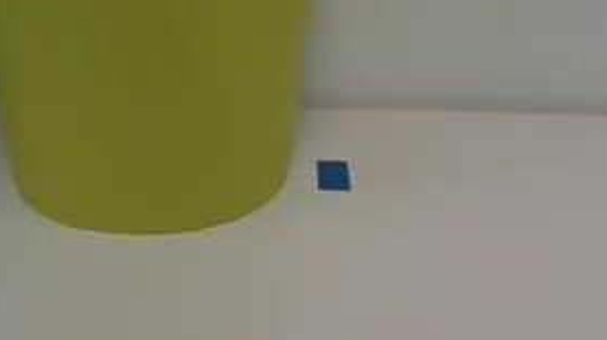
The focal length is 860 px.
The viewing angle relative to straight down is 64 deg.
